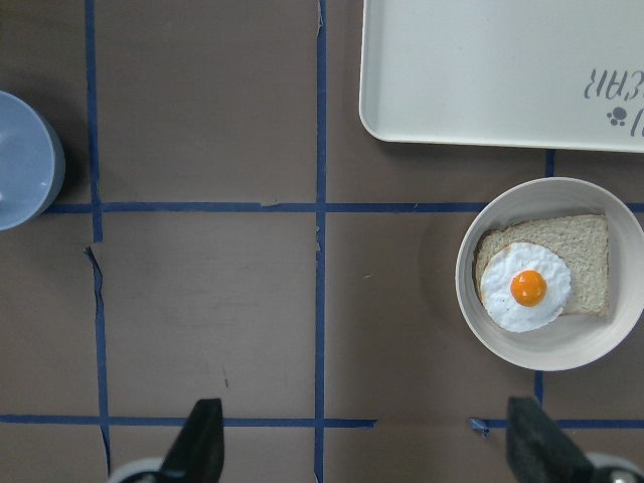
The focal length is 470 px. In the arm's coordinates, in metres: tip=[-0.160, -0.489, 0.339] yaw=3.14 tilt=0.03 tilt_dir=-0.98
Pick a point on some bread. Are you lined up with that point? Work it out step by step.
Bread: at (578, 238)
Where the gripper would land: (341, 270)
Error right in the image ≈ 0.242 m
Error up in the image ≈ 0.033 m
Image right, in the arm's axes = (cos(yaw), sin(yaw)) = (cos(3.14), sin(3.14)) = (-1.000, 0.002)
Image up, in the arm's axes = (-sin(yaw), cos(yaw)) = (-0.002, -1.000)
Move = error right × image right + error up × image up = 0.242 × (-1.000, 0.002) + 0.033 × (-0.002, -1.000) = (-0.242, -0.033) m
Goal = tip + move = (-0.160, -0.489) + (-0.242, -0.033) = (-0.402, -0.522) m
Length of the move = √((-0.242)² + (-0.033)²) = 0.244 m
Lined up (within 0.02 m)? 0.244 ≥ 0.02, so no
